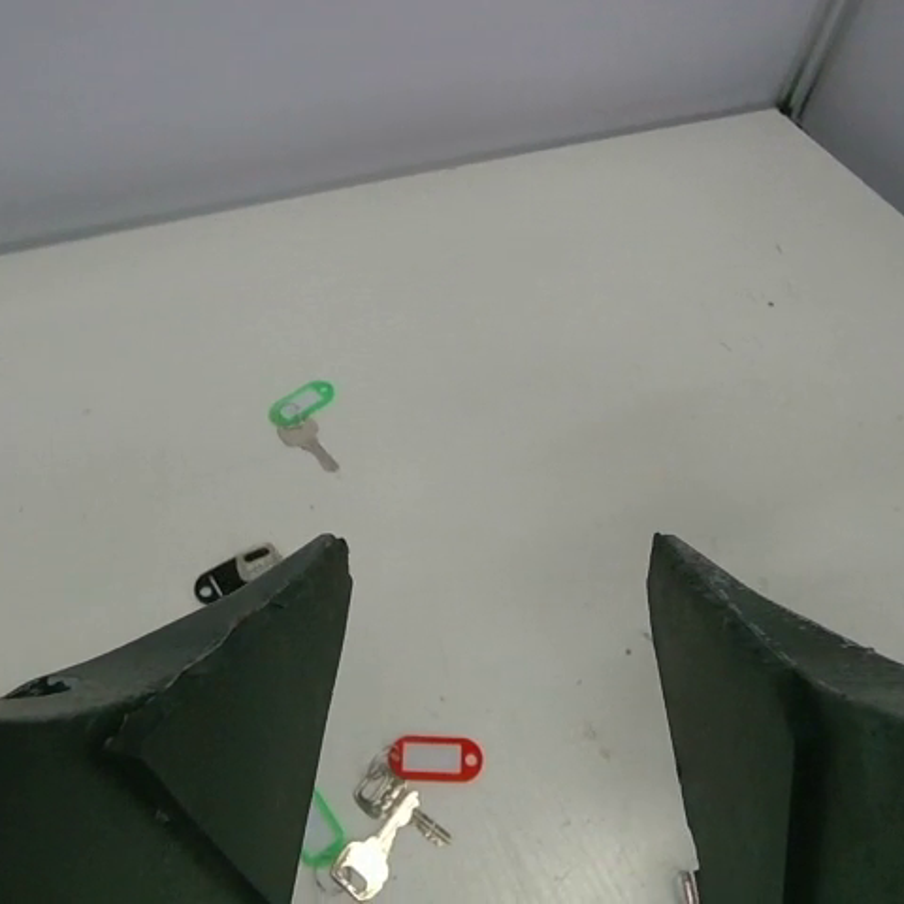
Sliding the green-tagged key near x=298, y=405 over to the red-tagged key near x=422, y=758 would move it in the image in this vertical direction: down.
Increasing the gripper's distance from the red-tagged key near x=422, y=758 requires a lateral move to the right.
Compared with the green-tagged key near x=298, y=405, the jaws are further to the right in the image.
